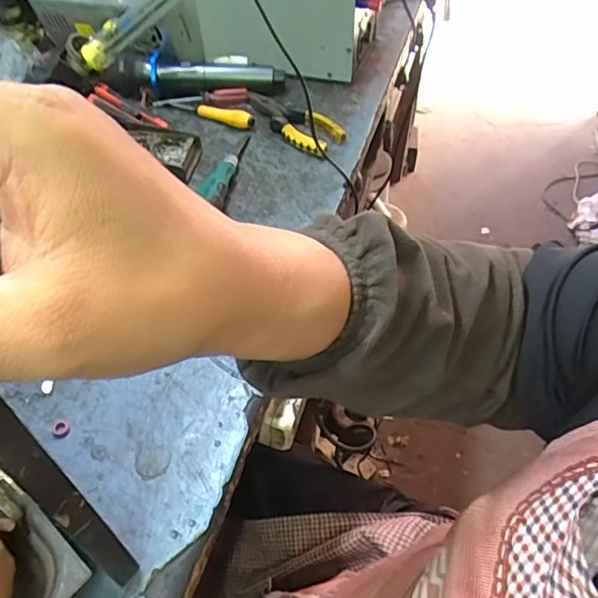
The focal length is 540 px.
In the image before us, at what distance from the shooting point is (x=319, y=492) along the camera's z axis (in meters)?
0.669

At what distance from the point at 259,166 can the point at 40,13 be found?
1.253 feet

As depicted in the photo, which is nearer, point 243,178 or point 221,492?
point 221,492

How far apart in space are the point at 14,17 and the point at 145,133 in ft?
1.012

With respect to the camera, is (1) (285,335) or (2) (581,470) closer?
(1) (285,335)

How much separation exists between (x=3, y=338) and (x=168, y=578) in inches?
10.14

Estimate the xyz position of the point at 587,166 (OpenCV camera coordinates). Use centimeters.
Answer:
(112.2, -51.4, 210.1)

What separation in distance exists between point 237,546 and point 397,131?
1382mm

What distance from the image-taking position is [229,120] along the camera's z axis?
67.2 cm

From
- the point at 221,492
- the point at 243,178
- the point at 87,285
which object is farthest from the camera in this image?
the point at 243,178

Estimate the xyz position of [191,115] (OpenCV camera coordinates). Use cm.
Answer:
(-14.0, -23.8, 69.9)

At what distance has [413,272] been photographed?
0.260m

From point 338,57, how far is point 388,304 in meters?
0.596

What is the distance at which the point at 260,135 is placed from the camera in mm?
653

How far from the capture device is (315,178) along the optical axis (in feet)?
1.949

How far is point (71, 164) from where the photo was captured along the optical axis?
147mm

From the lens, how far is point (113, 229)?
0.152 meters

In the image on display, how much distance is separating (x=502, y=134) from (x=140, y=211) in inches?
95.63

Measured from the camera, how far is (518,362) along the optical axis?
31.0 centimetres

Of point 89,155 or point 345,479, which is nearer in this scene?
point 89,155

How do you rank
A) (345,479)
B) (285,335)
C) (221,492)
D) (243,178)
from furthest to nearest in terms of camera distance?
(345,479), (243,178), (221,492), (285,335)

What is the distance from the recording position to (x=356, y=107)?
2.296 feet

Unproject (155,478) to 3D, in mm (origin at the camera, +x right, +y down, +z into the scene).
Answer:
(-100, 125, 378)
